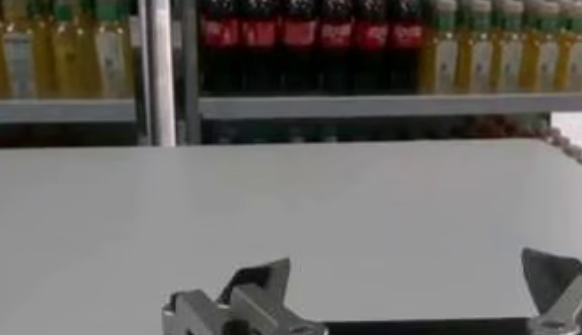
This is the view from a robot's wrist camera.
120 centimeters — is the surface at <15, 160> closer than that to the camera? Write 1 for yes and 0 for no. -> 1
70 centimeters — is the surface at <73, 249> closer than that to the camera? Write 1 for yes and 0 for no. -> 1
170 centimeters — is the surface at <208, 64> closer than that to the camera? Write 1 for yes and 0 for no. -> 1
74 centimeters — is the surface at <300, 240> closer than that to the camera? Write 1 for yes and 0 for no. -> 1
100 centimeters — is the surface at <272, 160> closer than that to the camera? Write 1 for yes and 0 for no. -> 1
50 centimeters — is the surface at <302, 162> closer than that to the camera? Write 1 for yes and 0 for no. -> 0
